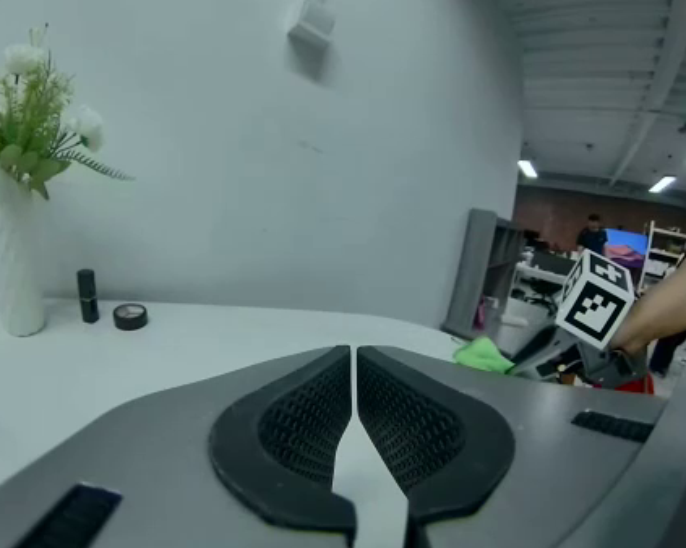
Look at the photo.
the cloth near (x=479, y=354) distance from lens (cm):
33.7
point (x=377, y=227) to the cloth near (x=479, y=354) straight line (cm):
45.0
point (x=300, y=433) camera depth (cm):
7.9
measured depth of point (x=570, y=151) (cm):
256.0
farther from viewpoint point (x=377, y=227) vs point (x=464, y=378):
point (x=377, y=227)
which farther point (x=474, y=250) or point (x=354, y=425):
point (x=474, y=250)
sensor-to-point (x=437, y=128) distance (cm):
74.7
